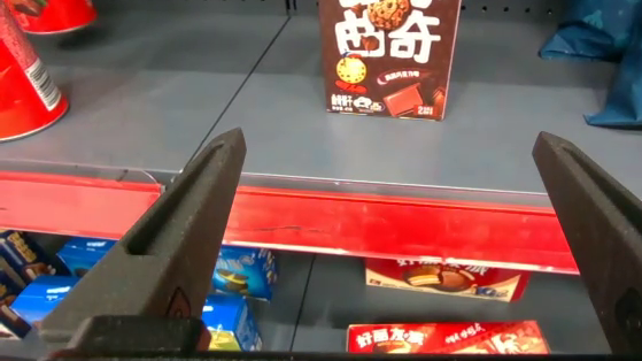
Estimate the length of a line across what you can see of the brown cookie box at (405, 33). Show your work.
Physical span ≈ 9.0 cm
Opposite edges: (322, 33), (455, 33)
Span in the image = 455 − 322 = 133 px
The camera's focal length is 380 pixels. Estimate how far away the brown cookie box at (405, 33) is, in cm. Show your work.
Depth = focal length × physical span / span in the image = 380 × 9.0 / 133 = 25.7 cm
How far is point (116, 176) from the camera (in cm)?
25.4
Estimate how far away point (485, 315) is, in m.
0.620
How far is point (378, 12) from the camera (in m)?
0.247
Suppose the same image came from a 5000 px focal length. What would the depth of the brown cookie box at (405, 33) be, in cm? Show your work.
Depth = focal length × physical span / span in the image = 5000 × 9.0 / 133 = 338.3 cm
